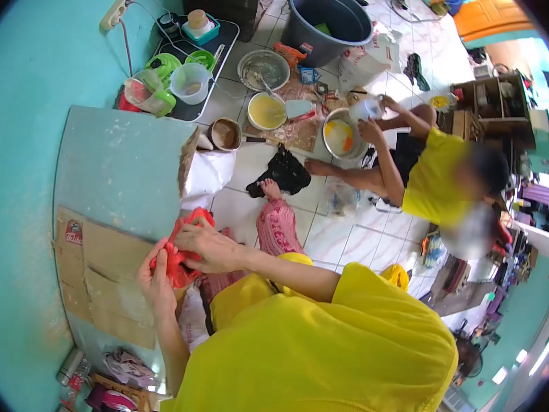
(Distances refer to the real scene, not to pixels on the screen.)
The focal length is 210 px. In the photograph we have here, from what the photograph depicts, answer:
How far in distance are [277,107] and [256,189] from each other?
0.47m

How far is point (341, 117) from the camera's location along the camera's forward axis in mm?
1156

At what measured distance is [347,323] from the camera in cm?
19.0

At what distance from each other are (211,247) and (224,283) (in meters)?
0.36

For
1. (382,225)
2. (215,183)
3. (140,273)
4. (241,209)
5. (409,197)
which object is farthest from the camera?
(382,225)

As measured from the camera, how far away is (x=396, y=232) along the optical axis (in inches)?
57.27

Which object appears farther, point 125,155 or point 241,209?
point 241,209

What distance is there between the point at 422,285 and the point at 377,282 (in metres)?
2.09

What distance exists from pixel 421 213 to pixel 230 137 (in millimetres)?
994

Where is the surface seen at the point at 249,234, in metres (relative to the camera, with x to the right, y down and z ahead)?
(-0.141, 0.164, 1.186)

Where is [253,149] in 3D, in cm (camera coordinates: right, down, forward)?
(-11.4, -31.3, 114.2)

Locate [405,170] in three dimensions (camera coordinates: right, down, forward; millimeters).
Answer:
(676, -184, 925)

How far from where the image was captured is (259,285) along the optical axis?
463 mm

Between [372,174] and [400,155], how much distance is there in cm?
36.3

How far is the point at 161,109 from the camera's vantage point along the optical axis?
0.68 metres

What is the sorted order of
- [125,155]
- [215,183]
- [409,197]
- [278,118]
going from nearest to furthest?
[125,155] < [409,197] < [215,183] < [278,118]

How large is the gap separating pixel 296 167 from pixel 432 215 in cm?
77.0

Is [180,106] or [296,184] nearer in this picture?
[180,106]

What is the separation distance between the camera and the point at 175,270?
1.063 ft

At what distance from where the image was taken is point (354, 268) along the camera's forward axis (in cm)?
33.9

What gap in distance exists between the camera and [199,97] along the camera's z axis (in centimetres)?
75.6

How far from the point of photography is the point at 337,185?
1.19 meters
